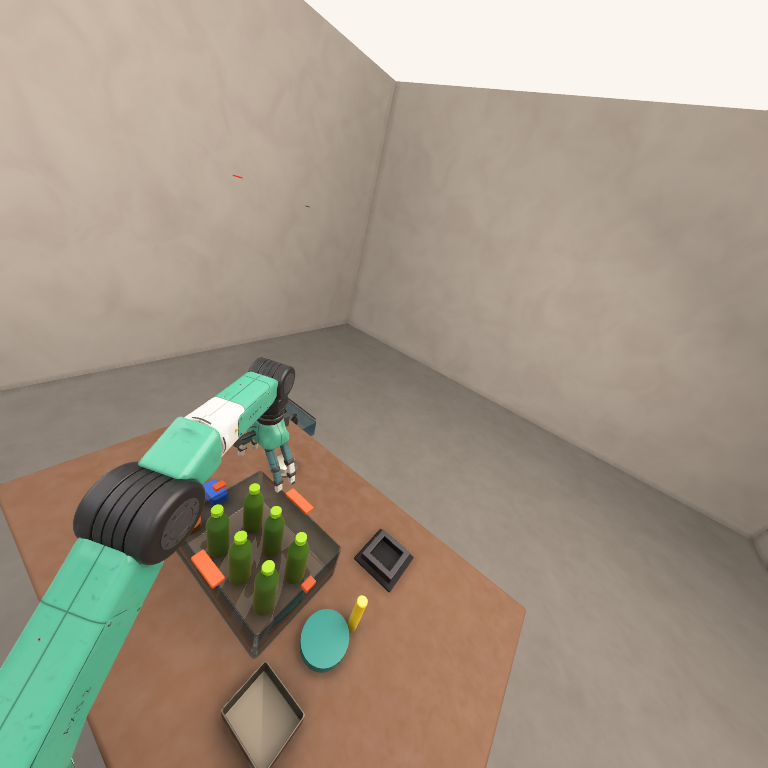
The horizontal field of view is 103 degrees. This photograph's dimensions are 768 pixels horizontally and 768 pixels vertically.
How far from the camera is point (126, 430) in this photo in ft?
7.031

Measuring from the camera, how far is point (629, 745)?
1382mm

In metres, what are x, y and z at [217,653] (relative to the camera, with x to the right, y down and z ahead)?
(-0.372, 0.603, 0.679)

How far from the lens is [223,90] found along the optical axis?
2.336 meters

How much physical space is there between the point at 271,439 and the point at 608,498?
334.4 cm

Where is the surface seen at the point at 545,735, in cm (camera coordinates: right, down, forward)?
(71.3, 155.1, 133.9)

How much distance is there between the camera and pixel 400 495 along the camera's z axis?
2.262m

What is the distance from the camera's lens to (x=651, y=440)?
10.087 feet

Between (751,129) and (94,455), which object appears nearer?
(94,455)

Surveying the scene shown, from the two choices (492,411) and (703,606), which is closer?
(703,606)

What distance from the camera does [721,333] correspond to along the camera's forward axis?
8.472ft

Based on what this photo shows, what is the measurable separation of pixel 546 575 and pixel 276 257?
376.9 cm

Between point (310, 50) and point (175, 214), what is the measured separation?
1.887m

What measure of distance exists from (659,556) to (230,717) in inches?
123.25

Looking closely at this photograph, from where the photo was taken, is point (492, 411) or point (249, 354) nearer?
point (249, 354)

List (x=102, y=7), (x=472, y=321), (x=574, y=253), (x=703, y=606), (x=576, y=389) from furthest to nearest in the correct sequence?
(x=472, y=321)
(x=576, y=389)
(x=574, y=253)
(x=703, y=606)
(x=102, y=7)

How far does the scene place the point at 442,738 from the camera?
0.654 metres

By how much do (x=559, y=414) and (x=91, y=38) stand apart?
4739 mm

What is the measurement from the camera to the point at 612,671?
1.620 metres

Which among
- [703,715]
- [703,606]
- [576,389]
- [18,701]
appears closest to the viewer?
[18,701]

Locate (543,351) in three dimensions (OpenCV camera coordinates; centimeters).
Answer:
(179.5, -36.6, 341.6)

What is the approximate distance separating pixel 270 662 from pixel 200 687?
0.136 m

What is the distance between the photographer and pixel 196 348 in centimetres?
315.7
